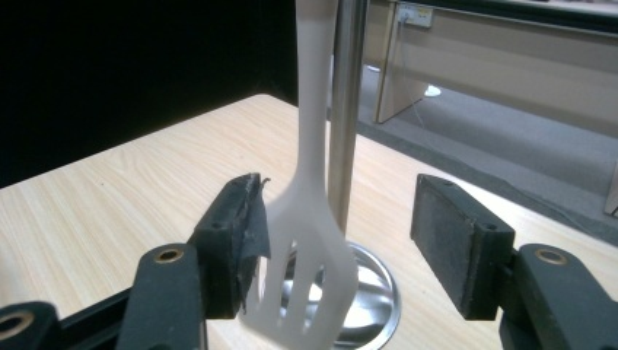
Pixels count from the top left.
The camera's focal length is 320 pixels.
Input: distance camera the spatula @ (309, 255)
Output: approximately 16.2 cm
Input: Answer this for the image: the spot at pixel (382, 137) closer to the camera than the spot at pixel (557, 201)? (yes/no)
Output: no
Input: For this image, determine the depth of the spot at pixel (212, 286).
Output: approximately 7.3 cm
